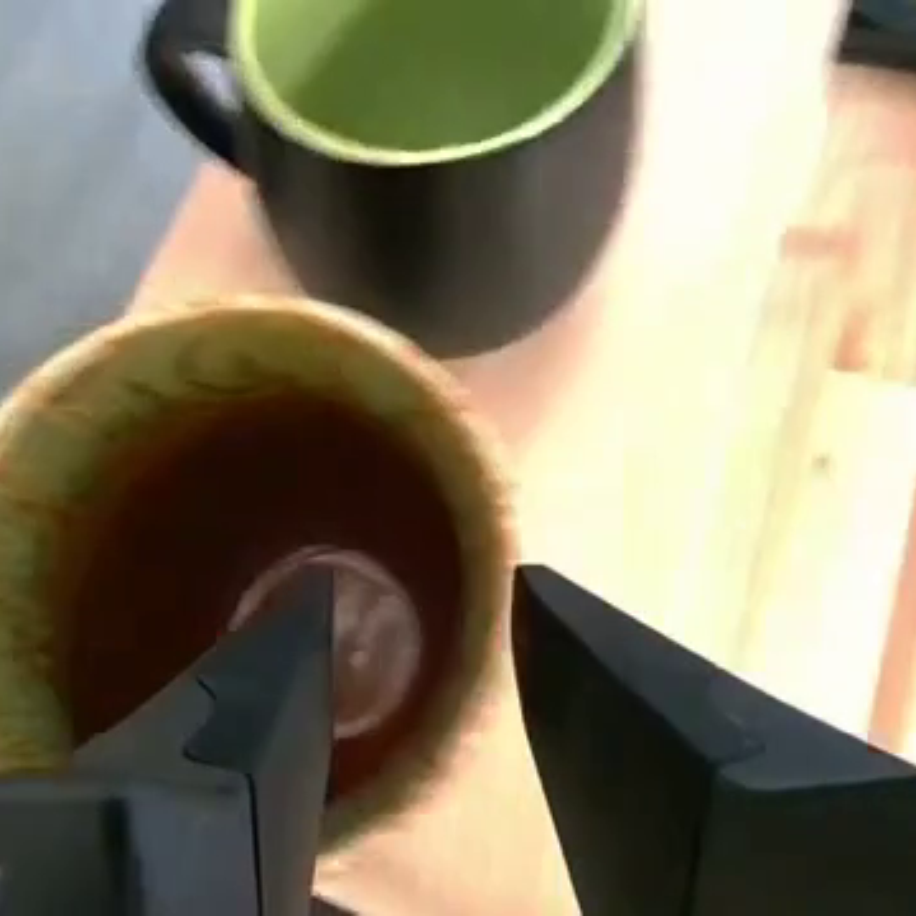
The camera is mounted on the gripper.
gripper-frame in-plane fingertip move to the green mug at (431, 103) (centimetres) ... 1.0 right, then 6.8 up
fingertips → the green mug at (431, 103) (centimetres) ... 15.9
